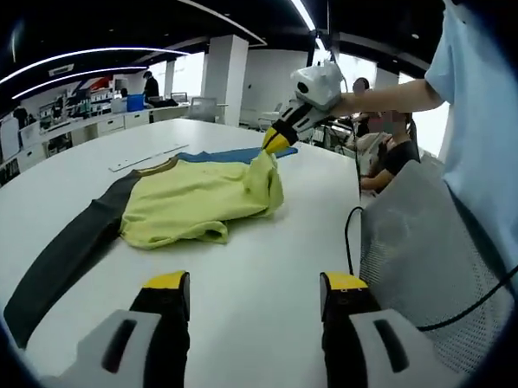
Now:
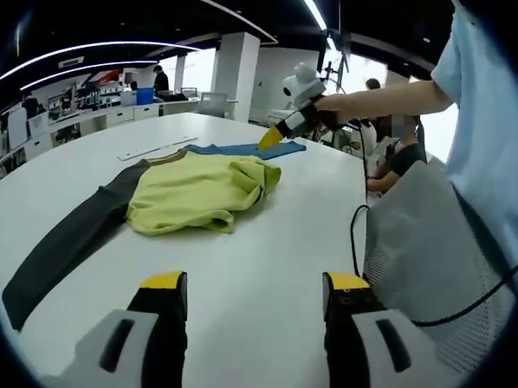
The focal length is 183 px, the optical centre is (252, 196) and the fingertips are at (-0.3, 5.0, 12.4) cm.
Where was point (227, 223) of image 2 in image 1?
[221, 234]
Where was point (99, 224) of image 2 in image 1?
[94, 239]
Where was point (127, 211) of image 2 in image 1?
[121, 225]
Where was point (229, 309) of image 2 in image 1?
[229, 319]
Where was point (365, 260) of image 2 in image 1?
[361, 262]
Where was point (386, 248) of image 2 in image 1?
[383, 246]
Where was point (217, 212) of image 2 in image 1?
[210, 224]
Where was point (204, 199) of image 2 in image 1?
[198, 210]
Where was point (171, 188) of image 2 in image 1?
[164, 199]
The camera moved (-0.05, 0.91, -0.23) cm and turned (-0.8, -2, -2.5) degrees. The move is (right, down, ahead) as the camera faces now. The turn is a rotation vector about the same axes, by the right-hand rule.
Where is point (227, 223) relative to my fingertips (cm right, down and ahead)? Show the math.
Same point in image 1: (221, 234)
Lens distortion: small
Corrected for the turn = (221, 234) rotated by (0.8, 2, 2.5) degrees = (226, 230)
Shift in y = 230 - 223 = 7 px, too small to triangulate
Estimated depth ~ 25.4 cm
Right of the camera = (x - centre x) * depth / focal length = (227 - 252) * 25.4 / 183 = -3.5 cm
Down from the camera = (y - centre y) * depth / focal length = (223 - 196) * 25.4 / 183 = 3.7 cm
Offset = (right, down, depth) - fingertips = (-3.5, 3.7, 25.4) - (-0.3, 5.0, 12.4) = (-3.2, -1.3, 13.0) cm
Between the fingers? no
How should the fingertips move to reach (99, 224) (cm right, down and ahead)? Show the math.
Same point in image 1: (94, 239)
Lens distortion: too large to triangulate
Estimated depth ~ 19.2 cm
Right of the camera ~ -22.2 cm
Down from the camera ~ 4.1 cm
Offset = (right, down, depth) - fingertips = (-22.2, 4.1, 19.2) - (-0.3, 5.0, 12.4) = (-21.9, -0.9, 6.8) cm
Between the fingers? no
